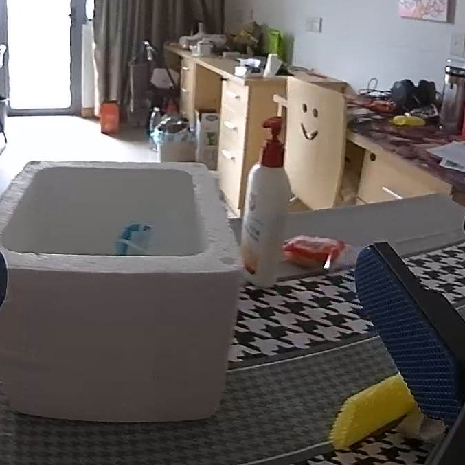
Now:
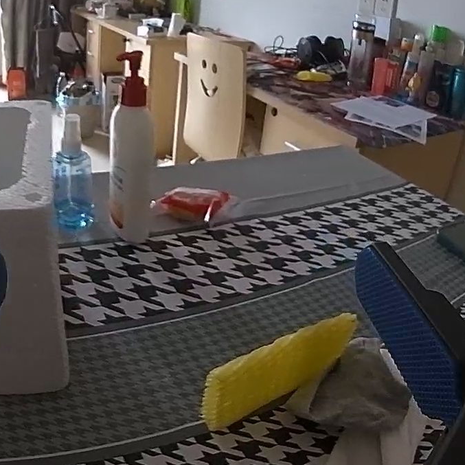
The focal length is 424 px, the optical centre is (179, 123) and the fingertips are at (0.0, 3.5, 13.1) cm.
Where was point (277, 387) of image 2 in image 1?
[393, 412]
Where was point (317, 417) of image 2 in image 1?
[425, 437]
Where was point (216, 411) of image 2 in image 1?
[343, 434]
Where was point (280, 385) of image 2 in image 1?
[395, 411]
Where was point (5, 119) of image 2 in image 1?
[167, 181]
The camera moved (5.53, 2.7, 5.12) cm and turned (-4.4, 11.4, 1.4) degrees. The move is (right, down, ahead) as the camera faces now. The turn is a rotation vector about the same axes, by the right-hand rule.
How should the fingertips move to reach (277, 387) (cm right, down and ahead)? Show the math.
Match in image 1: (393, 412)
Lens distortion: too large to triangulate
Depth by eye ≈ 24.2 cm
Right of the camera ≈ 6.7 cm
Down from the camera ≈ 17.9 cm
Offset = (right, down, depth) - fingertips = (6.7, 17.9, 24.2) - (0.0, 3.5, 13.1) = (6.7, 14.4, 11.1) cm
Between the fingers? no
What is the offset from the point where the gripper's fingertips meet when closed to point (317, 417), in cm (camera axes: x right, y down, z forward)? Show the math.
Match in image 1: (425, 437)
Lens distortion: too large to triangulate
Depth by eye ≈ 21.0 cm
Right of the camera ≈ 8.8 cm
Down from the camera ≈ 18.6 cm
Offset = (right, down, depth) - fingertips = (8.8, 18.6, 21.0) - (0.0, 3.5, 13.1) = (8.8, 15.1, 7.9) cm
Between the fingers? no
